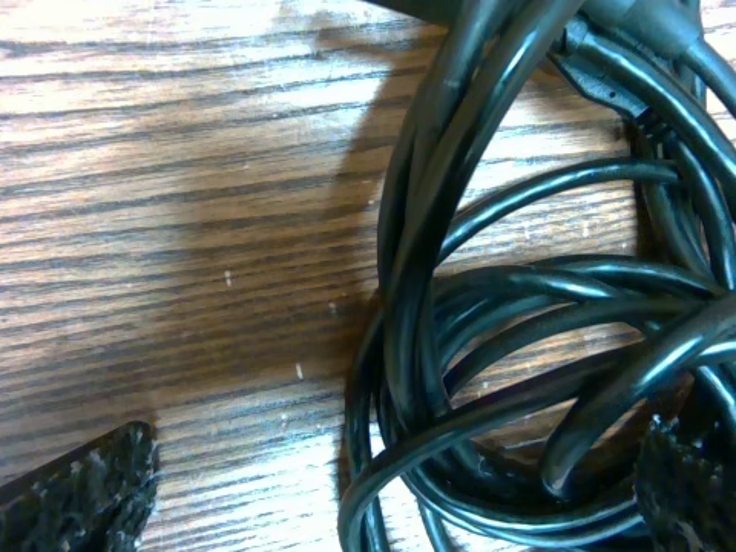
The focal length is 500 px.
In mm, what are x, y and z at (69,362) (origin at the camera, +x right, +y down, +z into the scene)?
(-55, 16, 96)

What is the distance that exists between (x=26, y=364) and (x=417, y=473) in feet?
0.25

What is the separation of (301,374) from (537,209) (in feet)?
0.19

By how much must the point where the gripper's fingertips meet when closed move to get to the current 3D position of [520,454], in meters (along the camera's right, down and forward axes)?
(0.028, 0.006, 0.013)

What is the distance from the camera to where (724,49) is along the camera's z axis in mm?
96

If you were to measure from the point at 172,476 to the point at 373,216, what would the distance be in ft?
0.21

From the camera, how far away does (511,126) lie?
0.10m

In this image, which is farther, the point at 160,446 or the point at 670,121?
the point at 160,446

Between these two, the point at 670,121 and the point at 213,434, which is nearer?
the point at 670,121

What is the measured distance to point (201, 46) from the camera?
0.09m

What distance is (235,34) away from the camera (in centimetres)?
8.8

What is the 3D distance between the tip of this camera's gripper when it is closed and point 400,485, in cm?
1.7

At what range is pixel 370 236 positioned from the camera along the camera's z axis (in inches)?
3.80

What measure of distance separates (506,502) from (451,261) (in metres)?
0.05

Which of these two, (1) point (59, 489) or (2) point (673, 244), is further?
(2) point (673, 244)

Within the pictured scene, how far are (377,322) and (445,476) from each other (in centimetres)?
3.2

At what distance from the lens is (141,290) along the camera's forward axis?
0.10 meters

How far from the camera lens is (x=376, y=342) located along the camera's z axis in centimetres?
9.5

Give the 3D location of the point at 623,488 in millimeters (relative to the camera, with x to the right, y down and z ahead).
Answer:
(51, 43, 96)

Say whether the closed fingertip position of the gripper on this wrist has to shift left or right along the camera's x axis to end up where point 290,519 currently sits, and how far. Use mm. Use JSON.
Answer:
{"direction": "left", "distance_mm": 22}

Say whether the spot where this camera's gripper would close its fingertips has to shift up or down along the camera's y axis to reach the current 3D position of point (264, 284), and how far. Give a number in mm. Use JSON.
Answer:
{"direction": "up", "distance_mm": 32}

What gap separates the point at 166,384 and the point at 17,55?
2.42 inches

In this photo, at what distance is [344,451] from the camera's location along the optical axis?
10.5cm

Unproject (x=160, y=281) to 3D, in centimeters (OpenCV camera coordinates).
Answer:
(-3.8, 0.1, 9.5)

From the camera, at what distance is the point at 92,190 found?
9.1cm
